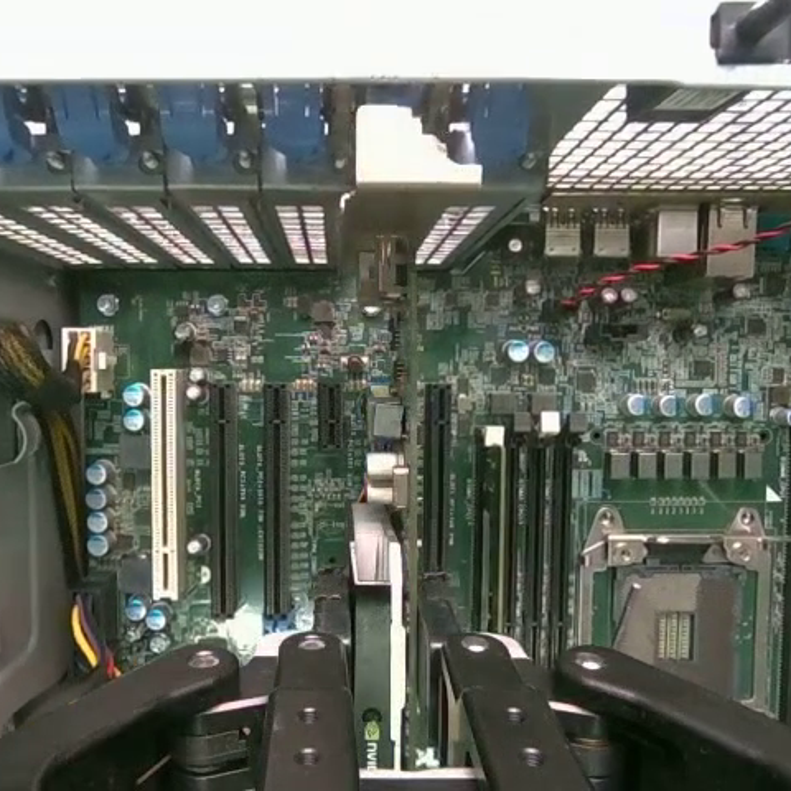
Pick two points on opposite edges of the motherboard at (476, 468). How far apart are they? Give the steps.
Actual span ~ 27.3 cm
Opposite edges: (87, 475), (789, 464)
Apparent span = sqrt((789 - 87)**2 + (475 - 464)**2) = 702 px
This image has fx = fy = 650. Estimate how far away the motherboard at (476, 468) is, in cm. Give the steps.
Depth = focal length * actual span / apparent span = 650 * 27.3 / 702 = 25.3 cm
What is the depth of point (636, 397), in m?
0.24
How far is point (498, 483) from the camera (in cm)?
24.6
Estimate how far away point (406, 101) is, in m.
0.13
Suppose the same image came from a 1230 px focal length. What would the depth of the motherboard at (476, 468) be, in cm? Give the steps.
Depth = focal length * actual span / apparent span = 1230 * 27.3 / 702 = 47.8 cm
